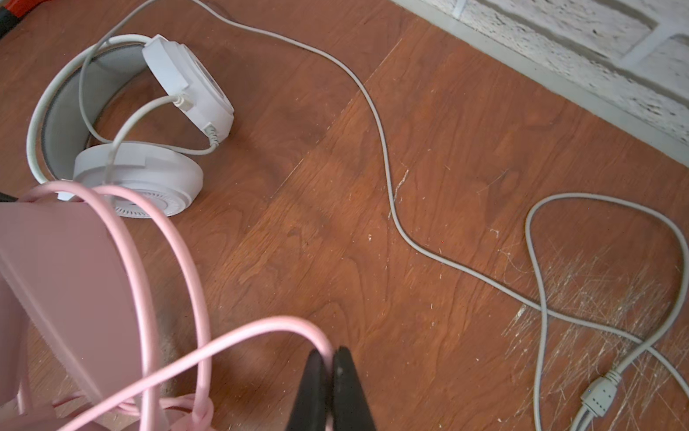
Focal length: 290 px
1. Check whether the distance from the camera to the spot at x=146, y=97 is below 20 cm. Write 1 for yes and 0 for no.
0
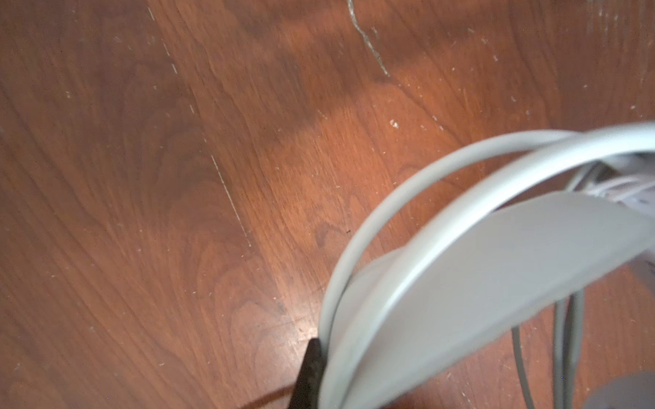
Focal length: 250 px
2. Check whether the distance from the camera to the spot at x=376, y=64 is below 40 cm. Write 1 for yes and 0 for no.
1
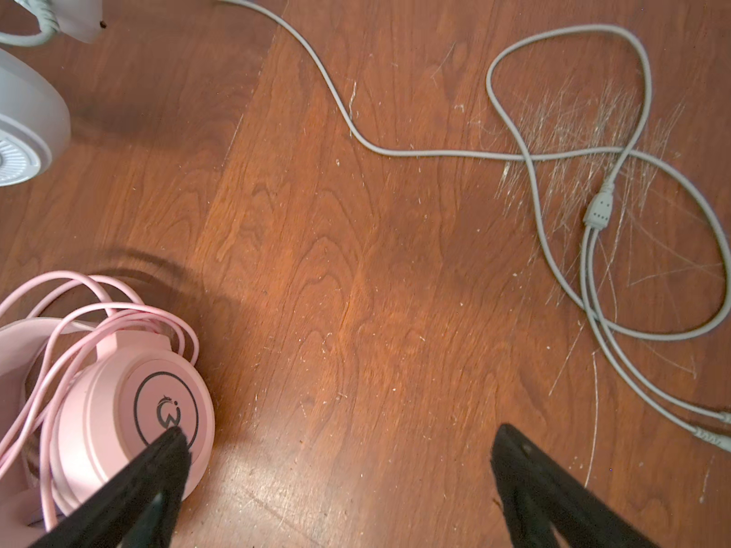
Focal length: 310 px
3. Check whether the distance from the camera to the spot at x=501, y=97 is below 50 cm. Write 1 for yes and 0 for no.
1
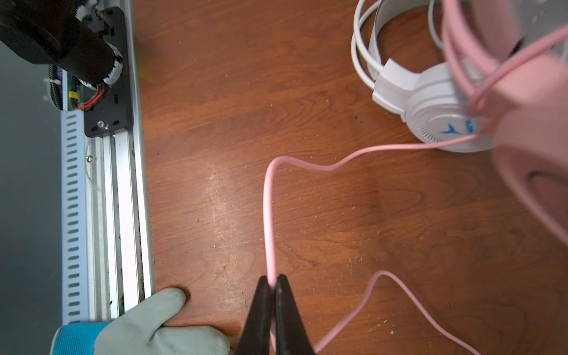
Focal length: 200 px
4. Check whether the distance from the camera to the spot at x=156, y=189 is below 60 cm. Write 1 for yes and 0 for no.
1
